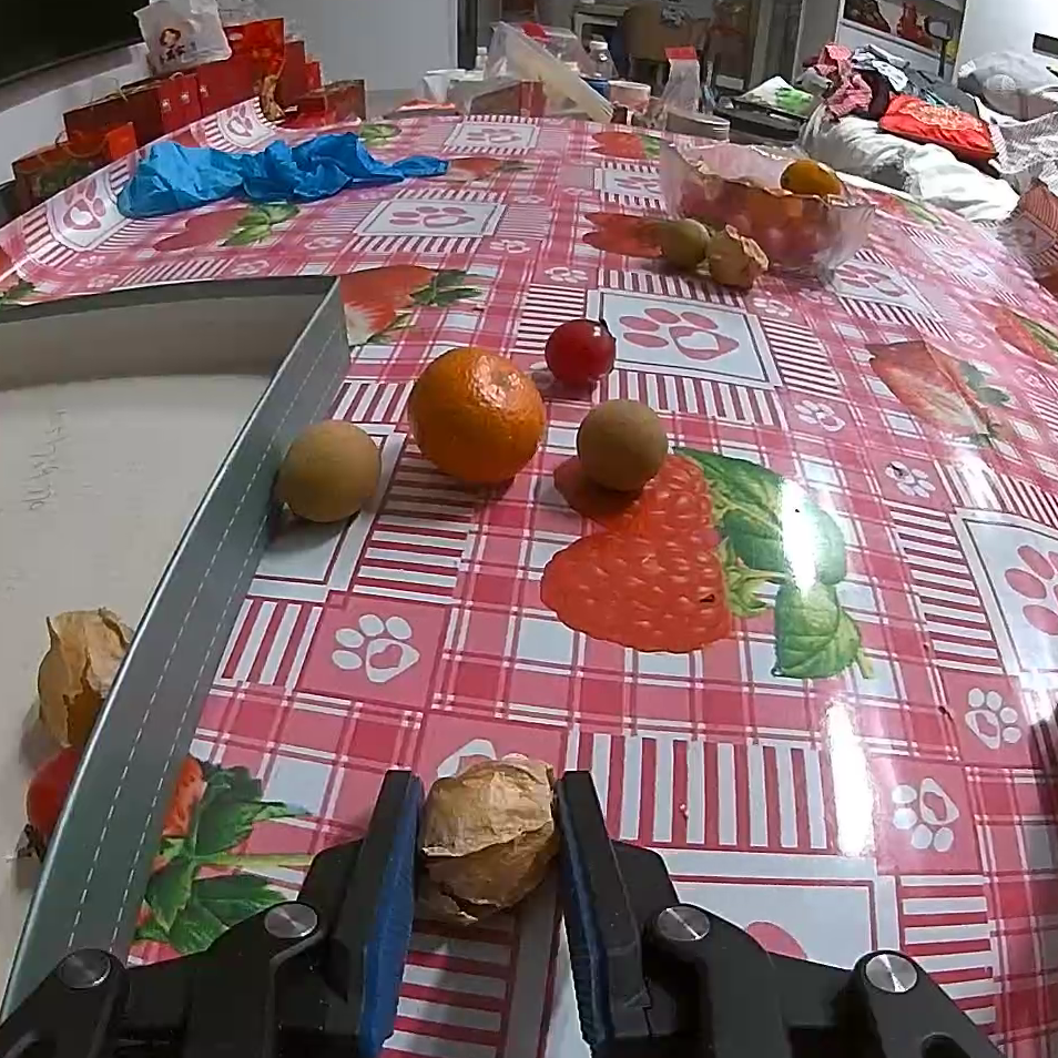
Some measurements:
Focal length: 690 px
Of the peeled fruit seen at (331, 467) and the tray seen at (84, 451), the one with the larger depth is the tray.
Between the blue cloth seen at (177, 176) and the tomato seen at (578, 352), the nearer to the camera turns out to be the tomato.
